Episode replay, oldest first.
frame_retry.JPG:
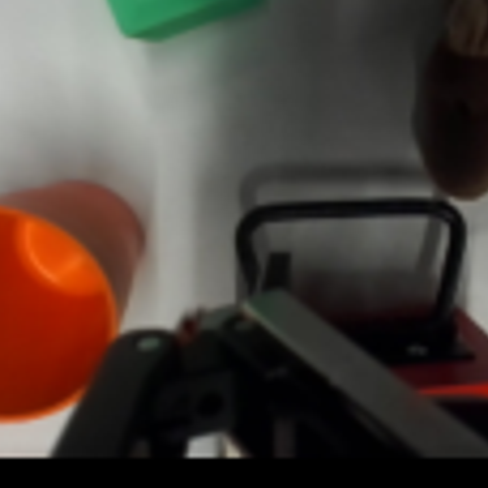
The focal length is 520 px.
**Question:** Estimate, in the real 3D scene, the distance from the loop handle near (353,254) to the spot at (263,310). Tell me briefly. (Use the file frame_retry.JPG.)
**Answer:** ~165 millimeters

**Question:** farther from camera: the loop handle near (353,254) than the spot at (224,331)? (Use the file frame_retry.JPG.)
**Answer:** Yep.

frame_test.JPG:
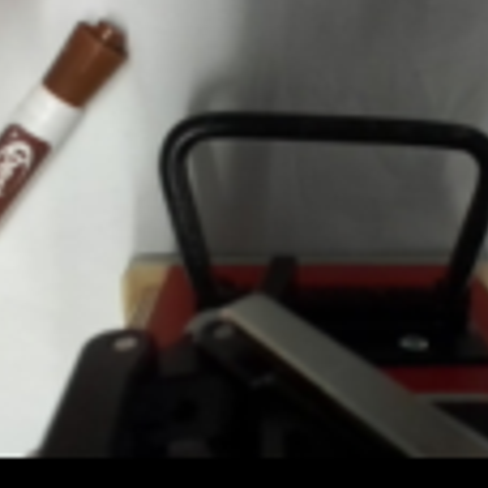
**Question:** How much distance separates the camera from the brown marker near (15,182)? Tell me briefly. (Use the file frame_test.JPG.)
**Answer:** Somewhere near 200 millimeters.

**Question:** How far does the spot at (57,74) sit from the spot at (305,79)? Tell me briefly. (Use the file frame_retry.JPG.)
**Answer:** About 113 millimeters.

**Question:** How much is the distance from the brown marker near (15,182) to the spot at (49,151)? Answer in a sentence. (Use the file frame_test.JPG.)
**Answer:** It comes to 16 millimeters.

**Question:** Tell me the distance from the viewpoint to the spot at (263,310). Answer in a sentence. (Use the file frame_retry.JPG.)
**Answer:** Its depth is about 108 millimeters.

